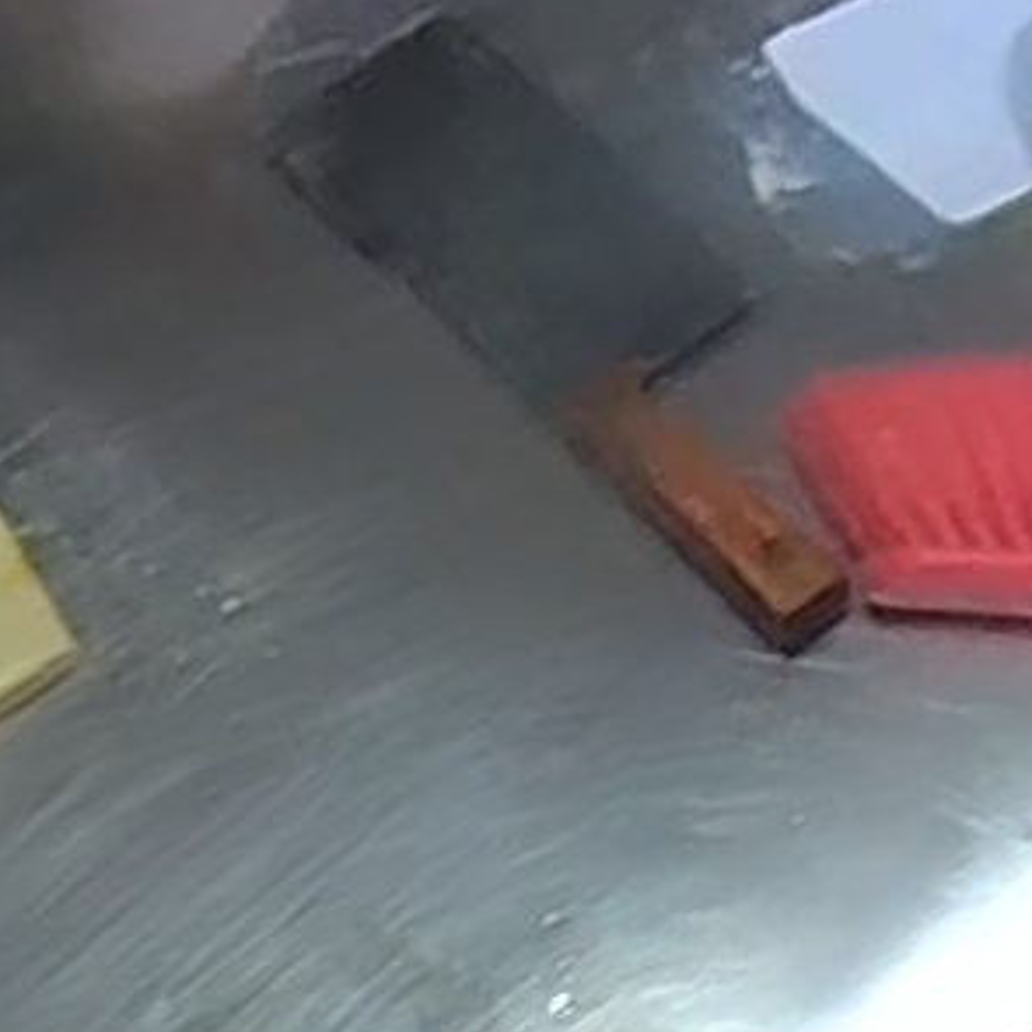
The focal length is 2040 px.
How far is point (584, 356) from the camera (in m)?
0.68
